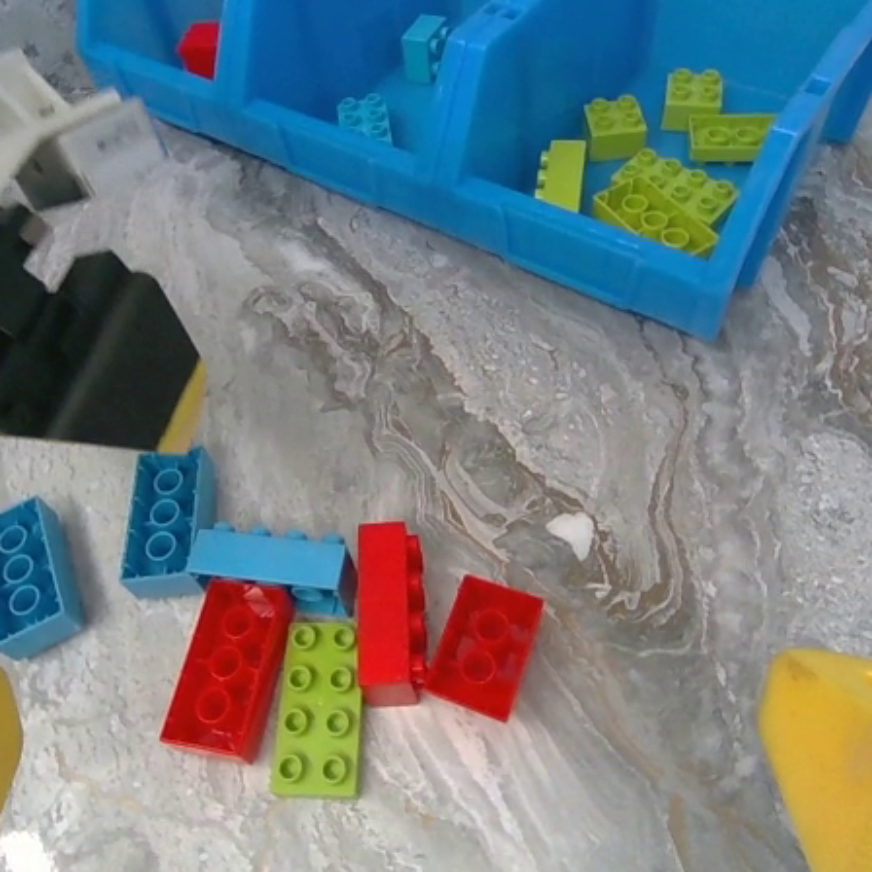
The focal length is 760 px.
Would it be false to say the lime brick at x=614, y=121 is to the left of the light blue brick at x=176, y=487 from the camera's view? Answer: yes
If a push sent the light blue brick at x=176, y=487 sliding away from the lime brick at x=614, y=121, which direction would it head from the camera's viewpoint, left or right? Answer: left
